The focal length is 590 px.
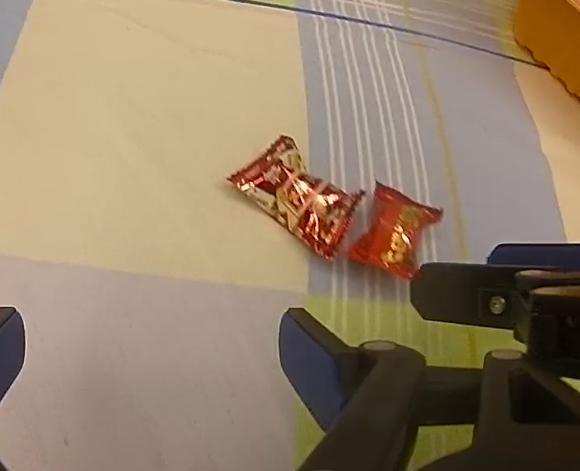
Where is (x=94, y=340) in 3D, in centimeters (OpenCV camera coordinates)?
(-6.9, 3.9, 20.1)

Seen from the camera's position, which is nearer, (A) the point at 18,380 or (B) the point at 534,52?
(A) the point at 18,380

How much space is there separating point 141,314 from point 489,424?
15.7cm

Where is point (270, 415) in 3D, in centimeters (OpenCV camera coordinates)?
(-0.5, 6.5, 20.7)

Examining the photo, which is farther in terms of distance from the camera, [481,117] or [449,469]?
[481,117]

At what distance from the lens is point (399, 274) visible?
238 mm

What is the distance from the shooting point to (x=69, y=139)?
23.9cm

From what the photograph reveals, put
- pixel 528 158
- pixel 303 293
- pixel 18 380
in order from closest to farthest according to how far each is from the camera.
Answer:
1. pixel 18 380
2. pixel 303 293
3. pixel 528 158

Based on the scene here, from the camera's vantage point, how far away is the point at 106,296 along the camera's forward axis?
21.1 centimetres

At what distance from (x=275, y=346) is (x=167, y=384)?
43 mm

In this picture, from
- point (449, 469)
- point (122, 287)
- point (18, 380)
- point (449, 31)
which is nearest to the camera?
point (449, 469)

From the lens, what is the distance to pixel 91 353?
0.199 metres

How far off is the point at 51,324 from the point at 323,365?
124 mm

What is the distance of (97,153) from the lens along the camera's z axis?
0.240 metres

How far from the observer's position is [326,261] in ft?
0.804

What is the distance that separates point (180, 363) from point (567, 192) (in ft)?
0.764

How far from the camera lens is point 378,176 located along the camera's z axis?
0.276 metres

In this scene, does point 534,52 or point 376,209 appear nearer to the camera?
point 376,209

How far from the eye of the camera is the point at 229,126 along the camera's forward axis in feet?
0.874

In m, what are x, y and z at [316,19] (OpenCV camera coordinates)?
(0.018, -0.122, 0.322)

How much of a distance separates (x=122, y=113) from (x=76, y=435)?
0.470 feet

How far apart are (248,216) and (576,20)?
0.234 m

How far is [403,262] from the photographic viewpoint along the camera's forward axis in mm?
237
